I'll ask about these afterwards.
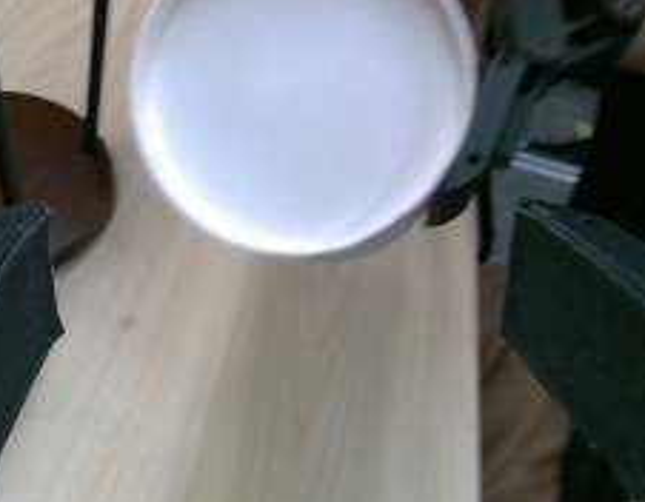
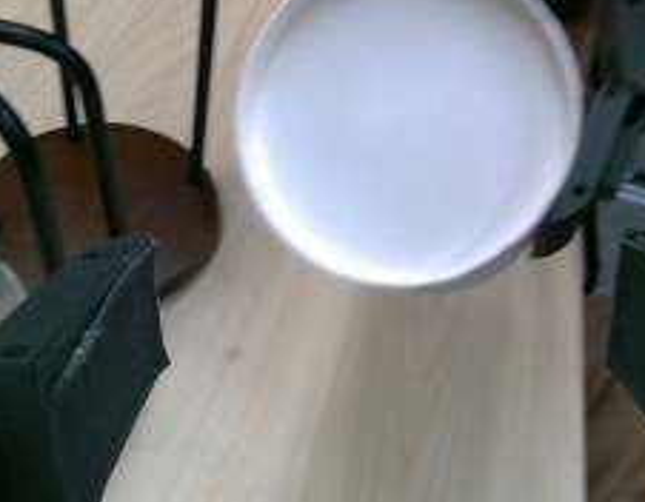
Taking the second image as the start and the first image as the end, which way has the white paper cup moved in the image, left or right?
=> left
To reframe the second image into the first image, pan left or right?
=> right
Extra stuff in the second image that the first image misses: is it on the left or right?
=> left
